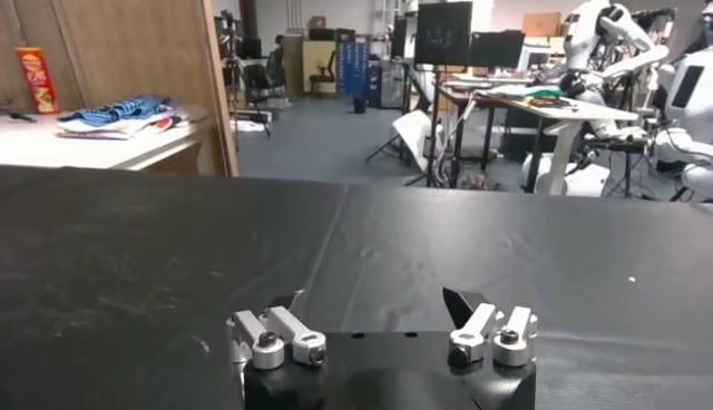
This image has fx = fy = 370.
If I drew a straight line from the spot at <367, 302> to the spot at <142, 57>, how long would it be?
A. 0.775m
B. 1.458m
B
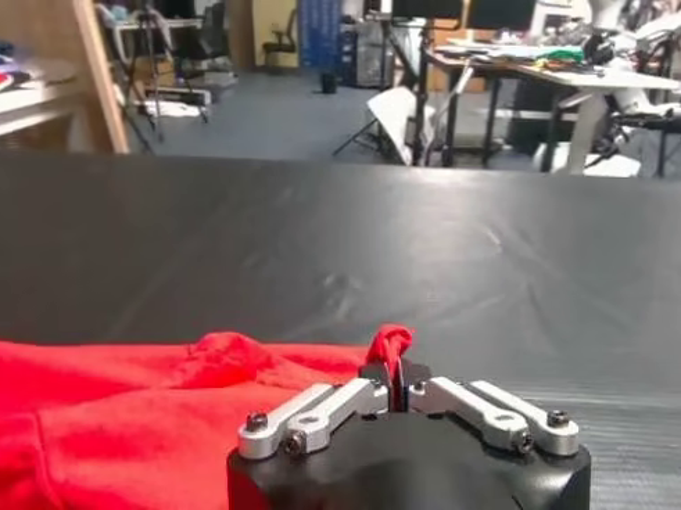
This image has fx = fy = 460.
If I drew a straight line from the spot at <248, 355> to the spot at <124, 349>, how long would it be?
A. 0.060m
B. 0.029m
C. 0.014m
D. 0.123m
A
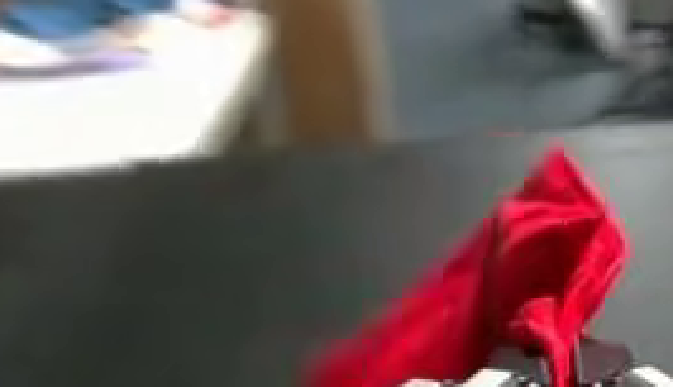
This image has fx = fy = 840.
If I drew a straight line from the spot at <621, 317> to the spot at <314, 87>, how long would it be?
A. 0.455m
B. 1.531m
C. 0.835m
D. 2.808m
C
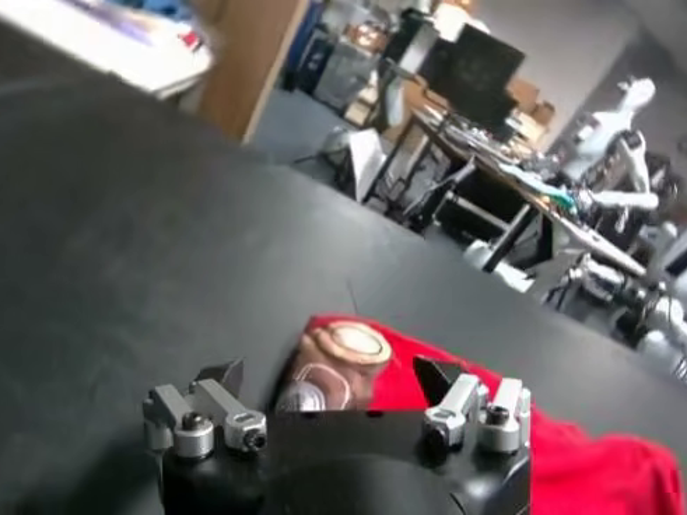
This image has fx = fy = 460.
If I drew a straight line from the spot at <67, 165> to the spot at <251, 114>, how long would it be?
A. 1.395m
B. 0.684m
B
